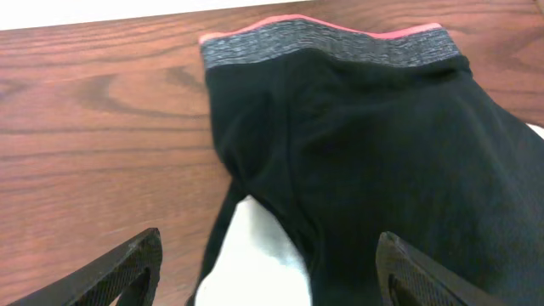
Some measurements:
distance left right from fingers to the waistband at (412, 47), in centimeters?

right: 12.5

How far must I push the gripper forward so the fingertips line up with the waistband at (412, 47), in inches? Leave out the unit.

7.4

